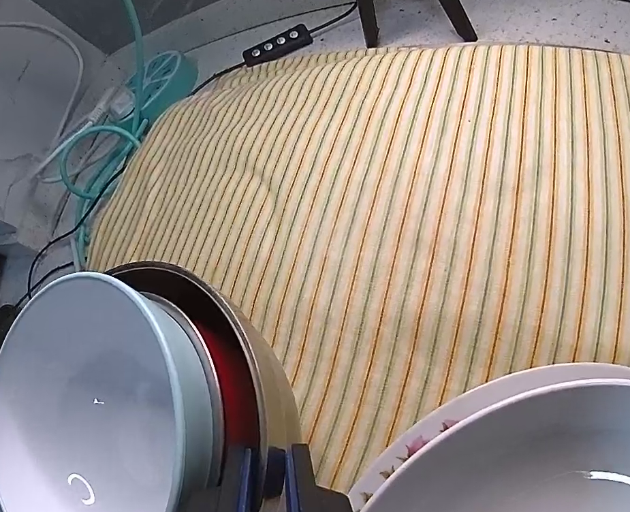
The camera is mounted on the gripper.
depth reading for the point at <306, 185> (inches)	9.9
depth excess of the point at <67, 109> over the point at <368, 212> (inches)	9.9
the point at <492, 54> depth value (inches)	9.4
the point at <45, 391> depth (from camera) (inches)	5.4
